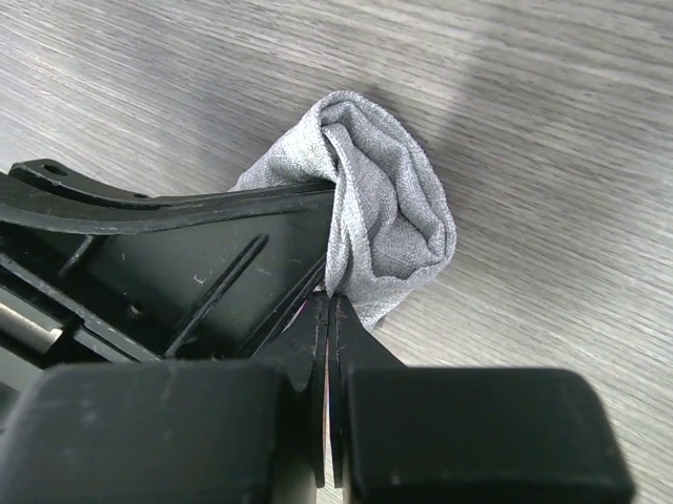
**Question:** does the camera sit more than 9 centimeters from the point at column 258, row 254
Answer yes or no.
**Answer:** Yes.

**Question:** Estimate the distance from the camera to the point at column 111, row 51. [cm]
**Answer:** About 20.2 centimeters.

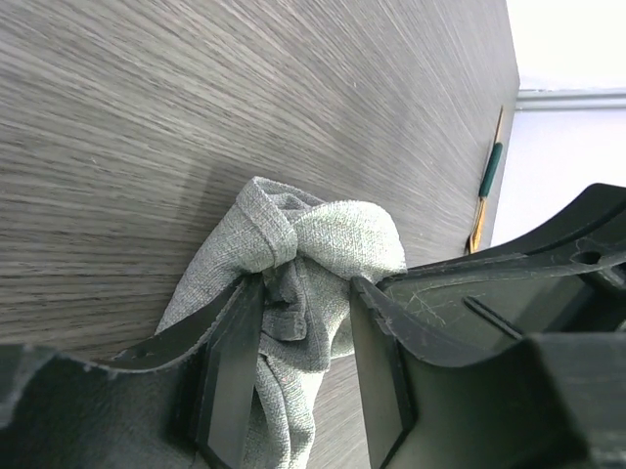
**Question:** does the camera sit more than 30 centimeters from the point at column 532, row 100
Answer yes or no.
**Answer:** Yes.

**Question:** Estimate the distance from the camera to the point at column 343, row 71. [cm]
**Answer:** About 19.8 centimeters.

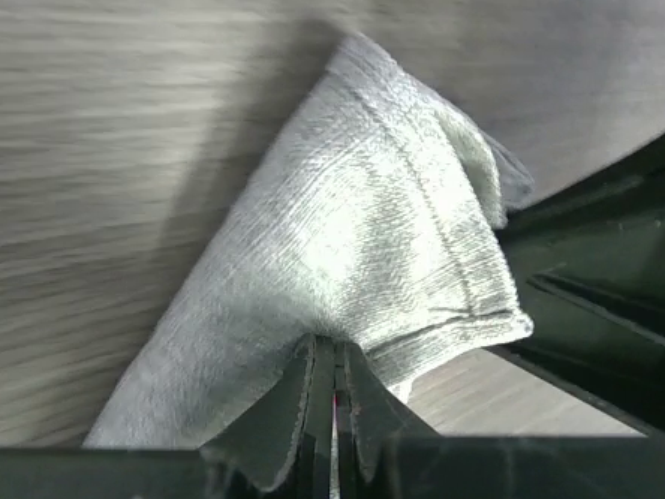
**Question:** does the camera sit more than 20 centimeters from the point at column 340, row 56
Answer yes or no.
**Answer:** No.

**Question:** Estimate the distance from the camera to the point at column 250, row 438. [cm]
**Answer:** About 8.0 centimeters.

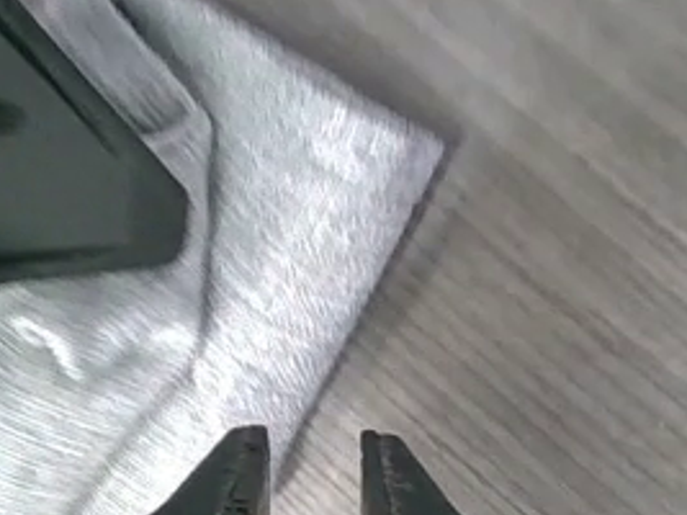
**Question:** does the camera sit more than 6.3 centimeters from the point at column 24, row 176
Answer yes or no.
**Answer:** Yes.

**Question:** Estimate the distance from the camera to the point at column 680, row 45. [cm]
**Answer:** About 16.4 centimeters.

